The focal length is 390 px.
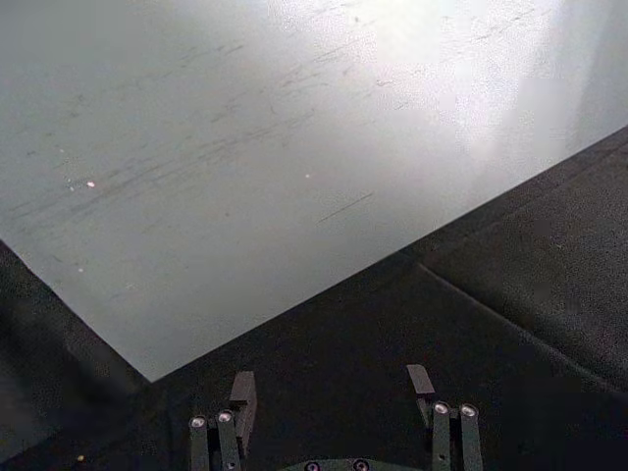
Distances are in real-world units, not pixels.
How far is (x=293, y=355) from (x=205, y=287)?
1.218 feet

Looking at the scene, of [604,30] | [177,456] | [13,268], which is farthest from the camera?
[604,30]

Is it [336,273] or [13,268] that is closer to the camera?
[13,268]

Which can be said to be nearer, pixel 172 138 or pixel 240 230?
pixel 172 138

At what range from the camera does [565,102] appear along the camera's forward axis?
2.752 ft

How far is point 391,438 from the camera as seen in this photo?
0.888 ft

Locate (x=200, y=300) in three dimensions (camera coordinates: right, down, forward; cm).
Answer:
(-20.9, 12.9, 70.2)

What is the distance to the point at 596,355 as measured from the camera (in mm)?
279

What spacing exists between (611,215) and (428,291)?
0.202 meters

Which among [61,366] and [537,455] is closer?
[537,455]

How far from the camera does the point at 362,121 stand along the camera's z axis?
0.692 metres

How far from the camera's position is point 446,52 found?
0.705 m

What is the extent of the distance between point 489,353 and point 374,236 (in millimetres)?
485

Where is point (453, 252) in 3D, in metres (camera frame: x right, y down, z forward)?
(0.151, 0.025, 0.423)

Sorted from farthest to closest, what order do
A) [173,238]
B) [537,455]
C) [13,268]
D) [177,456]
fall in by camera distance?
[173,238] → [13,268] → [177,456] → [537,455]

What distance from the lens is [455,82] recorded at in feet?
2.397

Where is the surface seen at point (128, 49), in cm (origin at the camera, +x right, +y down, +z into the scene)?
(-26.5, -25.4, 54.1)

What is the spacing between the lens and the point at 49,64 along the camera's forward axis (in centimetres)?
51.7

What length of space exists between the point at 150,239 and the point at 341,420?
0.467m

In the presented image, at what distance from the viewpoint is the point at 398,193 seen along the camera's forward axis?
768mm

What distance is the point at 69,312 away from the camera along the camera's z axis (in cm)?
54.6

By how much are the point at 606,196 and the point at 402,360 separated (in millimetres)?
296

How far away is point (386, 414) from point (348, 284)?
0.172 meters
